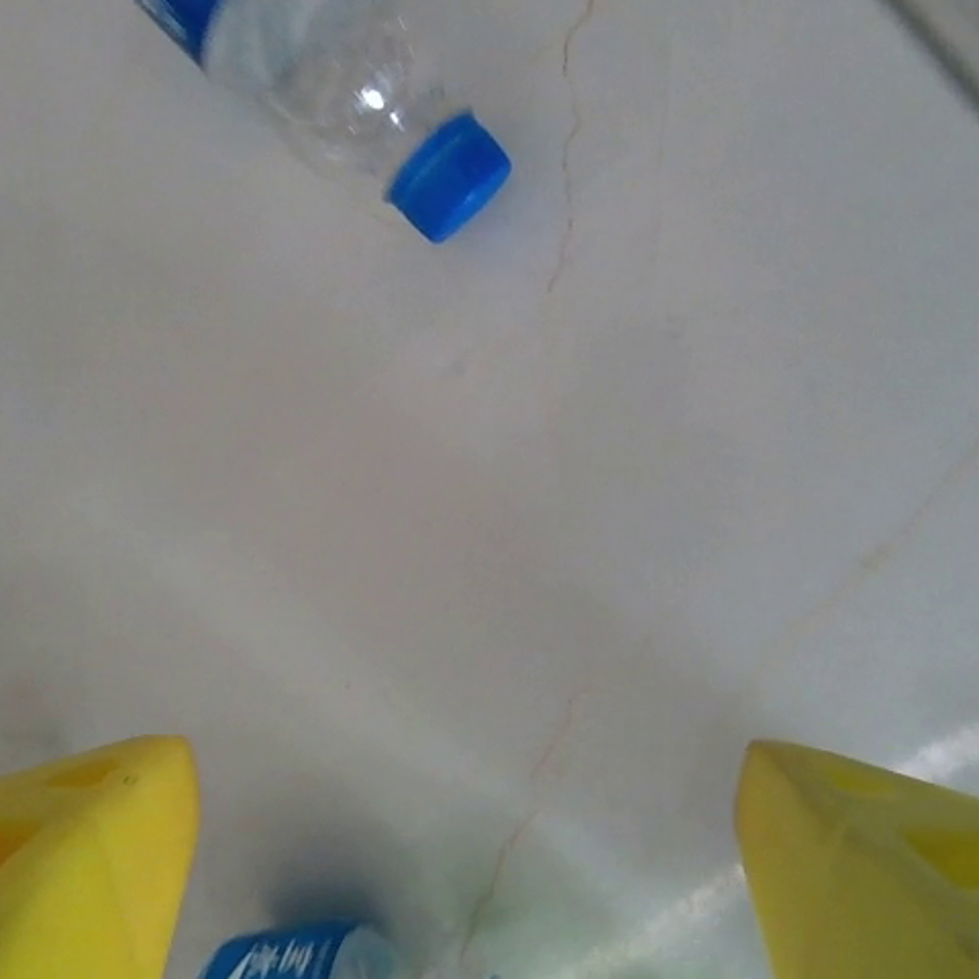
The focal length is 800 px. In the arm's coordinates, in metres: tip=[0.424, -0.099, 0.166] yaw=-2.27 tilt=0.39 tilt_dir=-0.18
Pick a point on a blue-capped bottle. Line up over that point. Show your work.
Blue-capped bottle: pixel (362, 105)
Going straight down, the gripper lands at: (565, 537)
Offset right in the image ≈ -0.053 m
Offset up in the image ≈ 0.117 m
Image right, in the arm's axes = (cos(yaw), sin(yaw)) = (cos(-2.27), sin(-2.27)) = (-0.644, -0.765)
Image up, in the arm's axes = (-sin(yaw), cos(yaw)) = (0.765, -0.644)
Move = offset right × image right + offset up × image up = -0.053 × (-0.644, -0.765) + 0.117 × (0.765, -0.644) = (0.124, -0.035) m
Target = tip + move = (0.424, -0.099) + (0.124, -0.035) = (0.548, -0.134) m
Length of the move = √(0.124² + (-0.035)²) = 0.129 m
Lined up to begin with (within 0.02 m)? 0.129 ≥ 0.02, so no
